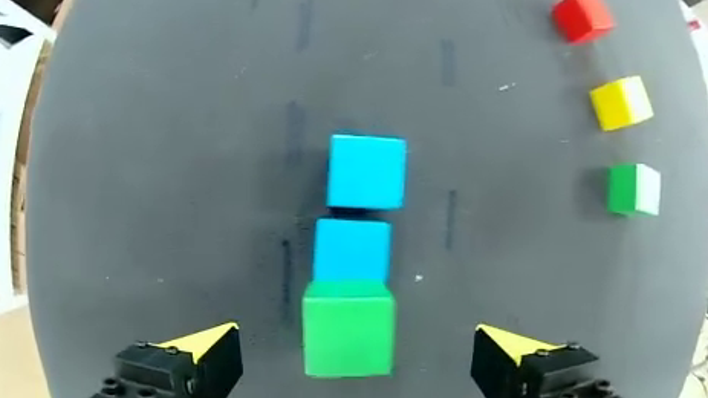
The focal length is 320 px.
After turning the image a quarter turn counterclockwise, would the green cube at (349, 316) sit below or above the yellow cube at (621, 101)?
Below
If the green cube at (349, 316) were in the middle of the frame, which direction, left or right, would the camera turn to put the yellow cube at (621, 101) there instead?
Right
